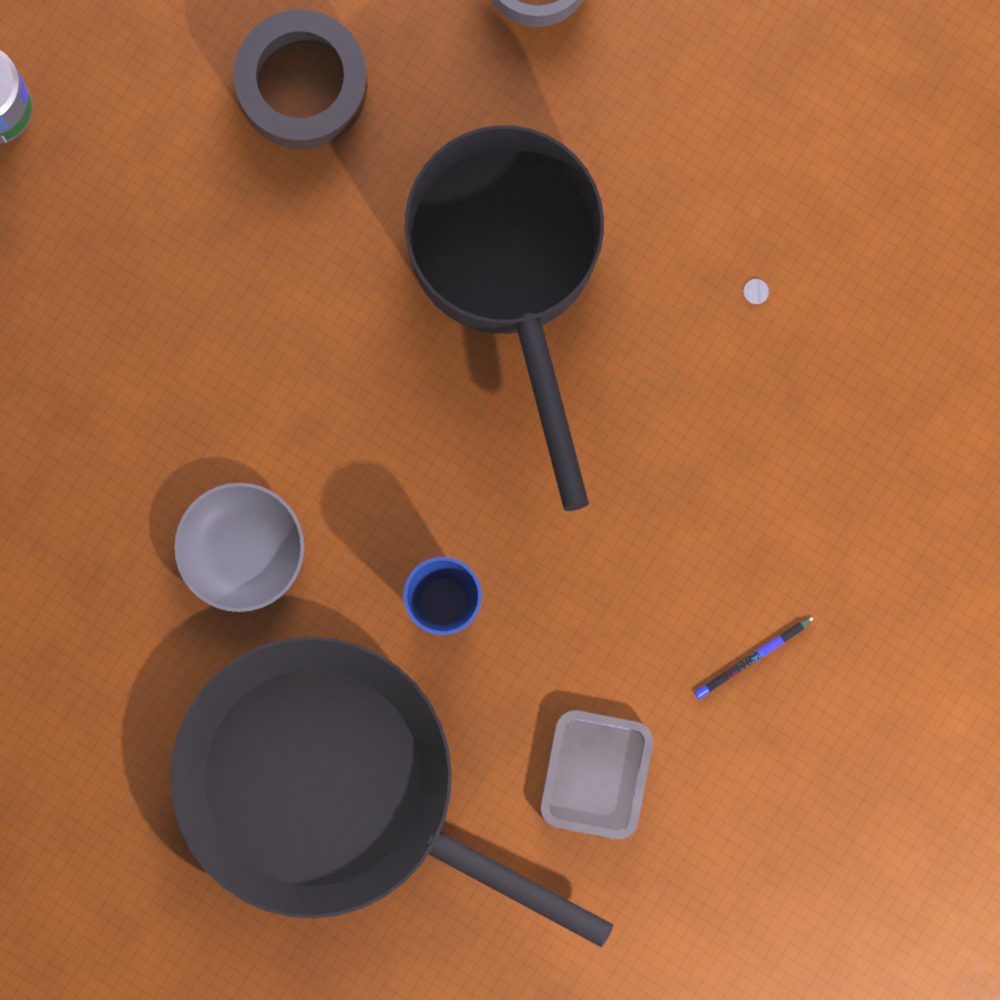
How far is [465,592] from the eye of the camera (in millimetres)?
3458

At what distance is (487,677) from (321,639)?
0.15 meters

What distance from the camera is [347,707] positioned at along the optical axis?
11.338 feet

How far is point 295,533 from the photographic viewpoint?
3.45 meters

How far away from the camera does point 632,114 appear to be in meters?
3.50

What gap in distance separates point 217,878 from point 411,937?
178mm

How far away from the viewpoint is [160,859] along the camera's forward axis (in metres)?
3.45

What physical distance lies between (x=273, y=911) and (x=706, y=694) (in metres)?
0.42

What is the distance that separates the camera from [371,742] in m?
3.45

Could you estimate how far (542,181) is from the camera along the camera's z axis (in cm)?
349.5

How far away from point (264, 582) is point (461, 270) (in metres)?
0.32

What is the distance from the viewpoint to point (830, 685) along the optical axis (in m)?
3.47

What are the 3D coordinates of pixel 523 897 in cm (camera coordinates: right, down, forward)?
(2.0, 33.7, 338.8)

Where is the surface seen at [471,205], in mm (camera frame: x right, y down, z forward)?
(-25, -257, 3493)
